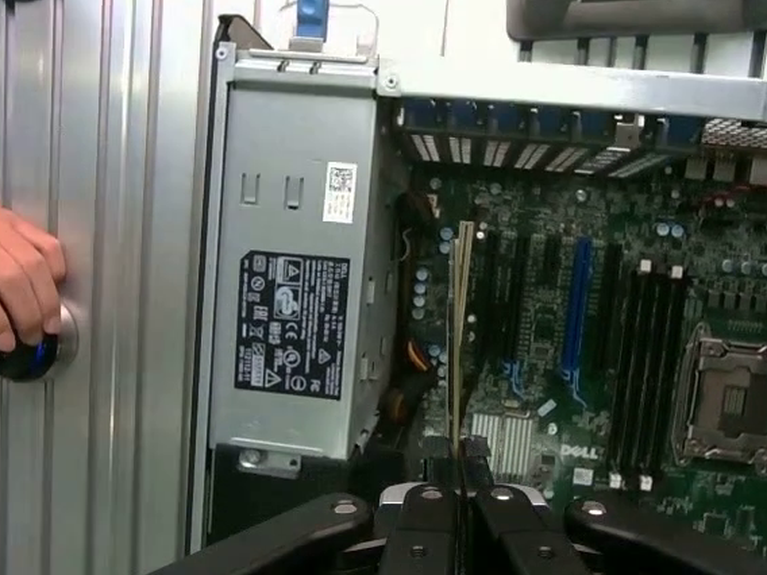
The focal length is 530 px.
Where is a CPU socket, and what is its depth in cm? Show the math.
Pixel: (736, 393)
Edges: (729, 461), (742, 343)
Span in pixels = sqrt((742 - 729)**2 + (461 - 343)**2) = 119 px
Actual span ~ 8.3 cm
Distance = focal length * actual span / span in pixels = 530 * 8.3 / 119 = 37.0 cm
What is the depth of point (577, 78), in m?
0.215
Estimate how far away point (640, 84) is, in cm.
21.3
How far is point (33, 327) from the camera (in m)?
0.386
